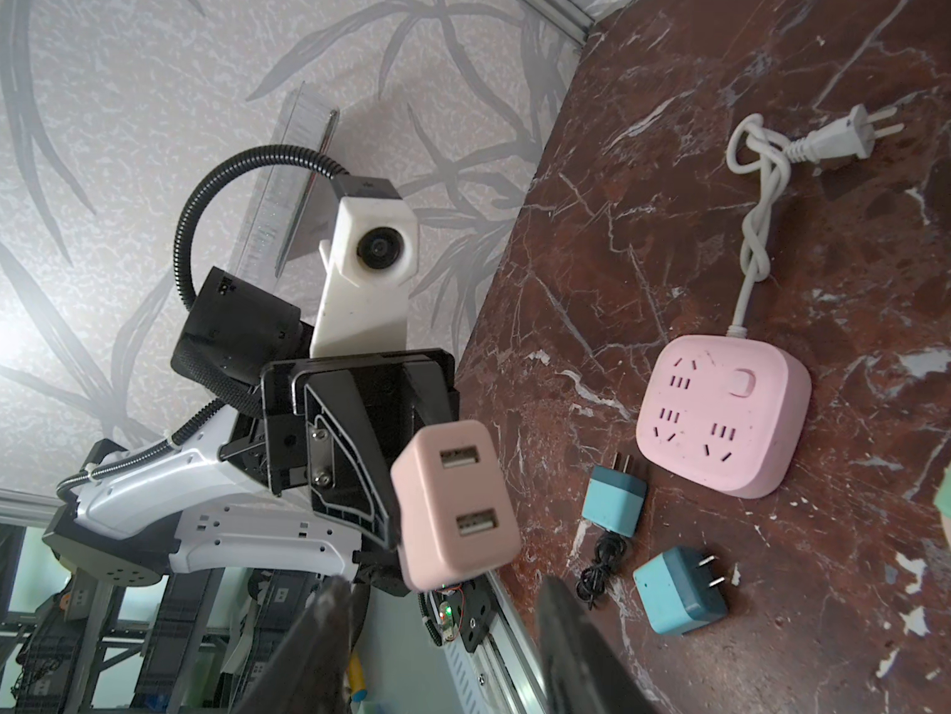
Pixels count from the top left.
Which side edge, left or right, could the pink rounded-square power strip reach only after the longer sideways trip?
left
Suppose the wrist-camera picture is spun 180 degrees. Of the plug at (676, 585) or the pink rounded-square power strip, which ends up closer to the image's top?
the plug
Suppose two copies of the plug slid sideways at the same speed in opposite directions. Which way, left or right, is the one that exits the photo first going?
right
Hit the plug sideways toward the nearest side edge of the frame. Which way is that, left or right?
right
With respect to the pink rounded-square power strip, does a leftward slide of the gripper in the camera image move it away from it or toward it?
away from it
